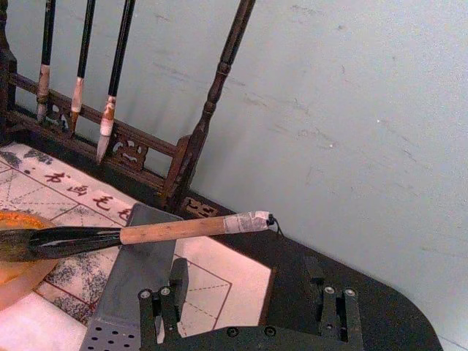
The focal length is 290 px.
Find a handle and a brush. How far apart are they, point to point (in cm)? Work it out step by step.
Handle: pixel (246, 222), depth: about 20.8 cm
Brush: pixel (22, 245), depth: about 22.4 cm
Offset in the image plane: about 17.6 cm
Depth offset = 22.4 - 20.8 = 1.6 cm
Total distance = sqrt(offset in the image plane^2 + depth offset^2) = sqrt(17.6^2 + 1.6^2) = 17.7 cm
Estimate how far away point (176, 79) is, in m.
0.411
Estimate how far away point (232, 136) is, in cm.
41.8
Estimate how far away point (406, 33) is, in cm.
31.8
